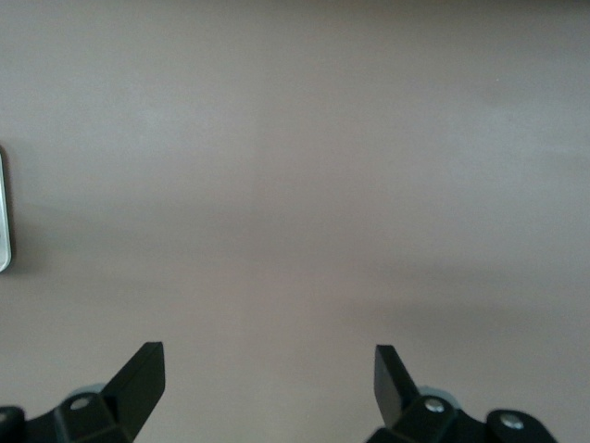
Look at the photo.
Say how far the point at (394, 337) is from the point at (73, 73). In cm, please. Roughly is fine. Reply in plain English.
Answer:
The distance is about 65 cm.
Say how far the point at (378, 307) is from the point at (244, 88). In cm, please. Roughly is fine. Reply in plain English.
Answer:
The distance is about 40 cm.
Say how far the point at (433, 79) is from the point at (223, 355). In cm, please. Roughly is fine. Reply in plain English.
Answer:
The distance is about 55 cm.
